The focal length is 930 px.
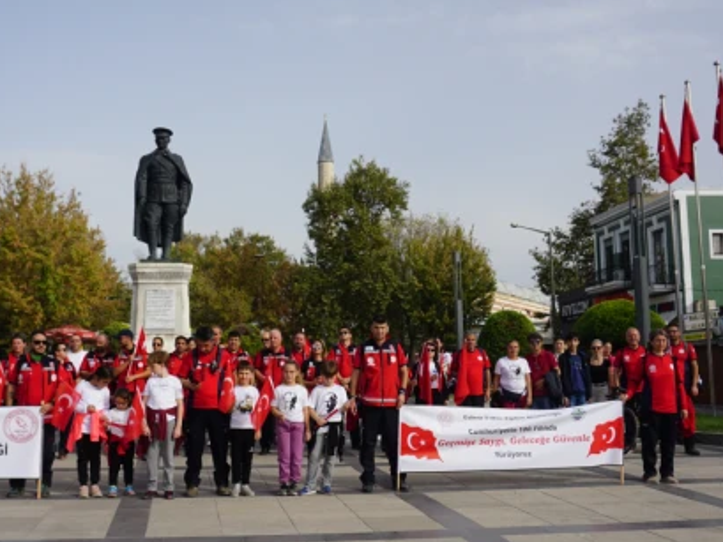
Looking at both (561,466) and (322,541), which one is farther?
(561,466)

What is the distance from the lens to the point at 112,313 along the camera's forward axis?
4790 cm

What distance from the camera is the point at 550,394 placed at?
49.5 feet

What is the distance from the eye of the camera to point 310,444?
10.6 metres

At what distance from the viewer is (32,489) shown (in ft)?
34.1

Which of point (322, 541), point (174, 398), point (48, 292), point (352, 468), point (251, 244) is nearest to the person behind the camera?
point (322, 541)

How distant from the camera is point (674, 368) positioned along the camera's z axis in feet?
37.5

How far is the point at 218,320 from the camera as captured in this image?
188ft

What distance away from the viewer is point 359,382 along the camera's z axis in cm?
1091

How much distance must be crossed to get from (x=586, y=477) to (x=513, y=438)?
146 centimetres

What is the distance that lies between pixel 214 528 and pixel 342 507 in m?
1.68

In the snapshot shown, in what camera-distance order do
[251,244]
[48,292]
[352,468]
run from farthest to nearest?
[251,244] > [48,292] > [352,468]

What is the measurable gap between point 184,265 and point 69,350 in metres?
5.92

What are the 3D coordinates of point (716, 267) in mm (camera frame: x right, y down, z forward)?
(16296, -152, 44051)

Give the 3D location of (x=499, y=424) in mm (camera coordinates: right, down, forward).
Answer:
(1606, 1804, 10992)

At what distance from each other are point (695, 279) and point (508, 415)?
35.2m

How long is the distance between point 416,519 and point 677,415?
4.50 m

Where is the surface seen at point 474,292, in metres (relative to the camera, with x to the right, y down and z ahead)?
(5.98, 1.14, 49.93)

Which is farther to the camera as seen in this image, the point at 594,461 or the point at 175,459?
the point at 175,459

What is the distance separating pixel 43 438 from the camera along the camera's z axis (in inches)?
395

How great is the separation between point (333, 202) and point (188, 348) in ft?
139

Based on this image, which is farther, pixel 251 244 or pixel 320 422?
pixel 251 244

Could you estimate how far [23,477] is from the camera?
986cm
